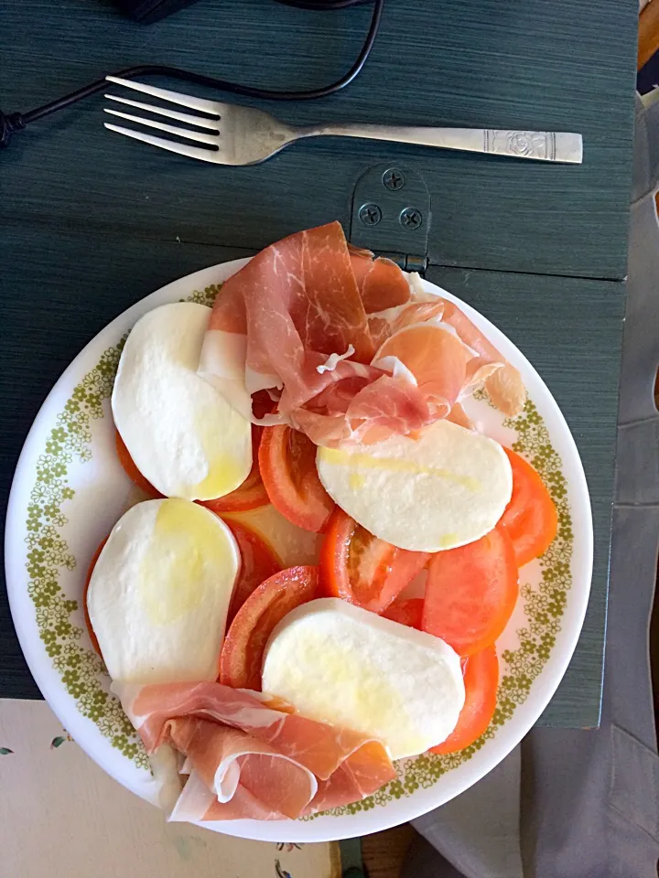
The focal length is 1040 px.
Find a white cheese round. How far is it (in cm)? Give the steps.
Location: (365, 675)
Edge pixels: (270, 638), (459, 712)
Apparent span = √((459 - 270)² + (712 - 638)²) = 203 px
Real span ≈ 7.5 cm
Distance = focal length · real span / apparent span = 1040 · 7.5 / 203 = 38.4 cm
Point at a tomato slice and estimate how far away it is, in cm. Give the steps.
Location: (471, 593)
Edge pixels: (449, 644), (499, 527)
Apparent span = √((499 - 449)² + (644 - 527)²) = 127 px
Real span ≈ 4.8 cm
Distance = focal length · real span / apparent span = 1040 · 4.8 / 127 = 39.3 cm
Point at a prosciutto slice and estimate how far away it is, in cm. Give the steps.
Location: (337, 343)
Edge pixels: (210, 315), (521, 384)
Apparent span = √((521 - 210)² + (384 - 315)²) = 319 px
Real span ≈ 11.7 cm
Distance = focal length · real span / apparent span = 1040 · 11.7 / 319 = 38.1 cm
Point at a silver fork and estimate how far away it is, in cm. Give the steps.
Location: (273, 134)
Edge pixels: (108, 123), (580, 149)
Apparent span = √((580 - 108)² + (149 - 123)²) = 473 px
Real span ≈ 19.5 cm
Distance = focal length · real span / apparent span = 1040 · 19.5 / 473 = 42.9 cm
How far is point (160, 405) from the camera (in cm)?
38.5
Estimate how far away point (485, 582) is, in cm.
39.1
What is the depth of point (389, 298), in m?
0.399
